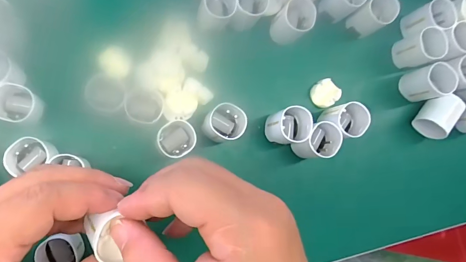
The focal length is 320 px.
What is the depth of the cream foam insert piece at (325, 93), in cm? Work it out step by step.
Edge pixels: (313, 103), (335, 84)
Actual size ≈ 2.8 cm
Size in the image = √((335 - 313)² + (103 - 84)²) = 29 px
Depth = focal length × actual size / size in the image = 320 × 2.8 / 29 = 30.9 cm
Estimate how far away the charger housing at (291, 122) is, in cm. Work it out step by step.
Edge pixels: (264, 125), (313, 125)
Actual size ≈ 4.3 cm
Size in the image = 313 - 264 = 49 px
Depth = focal length × actual size / size in the image = 320 × 4.3 / 49 = 28.1 cm
